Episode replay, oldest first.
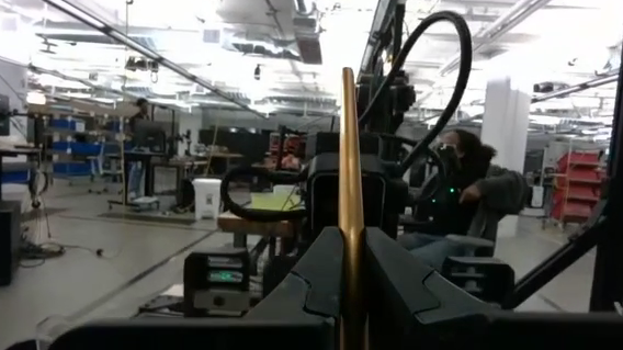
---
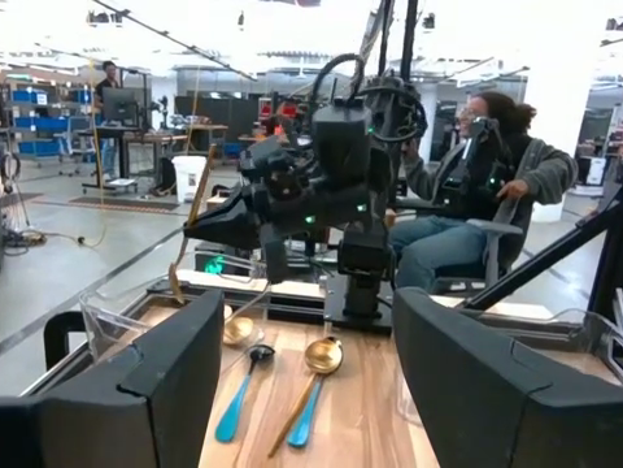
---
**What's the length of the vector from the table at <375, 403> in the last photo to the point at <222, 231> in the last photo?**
around 0.9 feet

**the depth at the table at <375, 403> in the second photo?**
around 1.7 feet

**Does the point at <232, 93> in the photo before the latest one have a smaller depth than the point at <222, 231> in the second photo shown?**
no

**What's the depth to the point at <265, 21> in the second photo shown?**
around 16.3 feet

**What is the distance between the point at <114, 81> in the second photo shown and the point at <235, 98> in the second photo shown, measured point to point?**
around 5.0 feet

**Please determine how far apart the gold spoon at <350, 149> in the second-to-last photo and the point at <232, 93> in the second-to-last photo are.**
around 18.6 feet

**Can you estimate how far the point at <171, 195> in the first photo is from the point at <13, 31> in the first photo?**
around 9.7 feet

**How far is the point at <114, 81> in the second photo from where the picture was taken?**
around 16.6 feet

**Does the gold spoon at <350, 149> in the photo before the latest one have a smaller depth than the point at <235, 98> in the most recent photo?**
yes

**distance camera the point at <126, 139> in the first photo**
around 17.2 feet

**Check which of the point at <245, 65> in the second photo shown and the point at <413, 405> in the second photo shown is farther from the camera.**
the point at <245, 65> in the second photo shown

